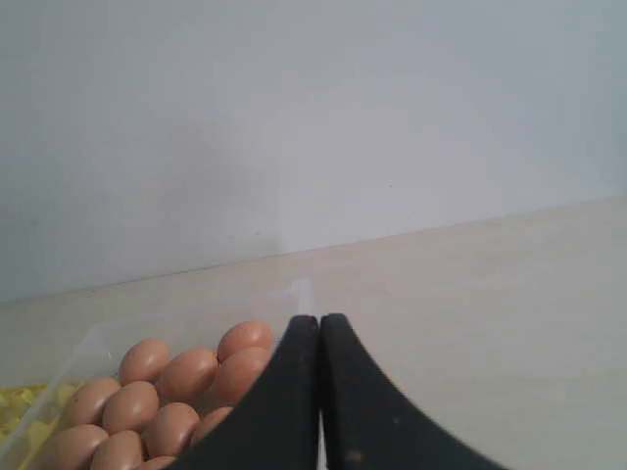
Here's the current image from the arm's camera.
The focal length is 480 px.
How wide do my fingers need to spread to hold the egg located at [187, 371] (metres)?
~0.040 m.
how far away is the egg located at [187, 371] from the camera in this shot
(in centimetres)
~44.1 cm.
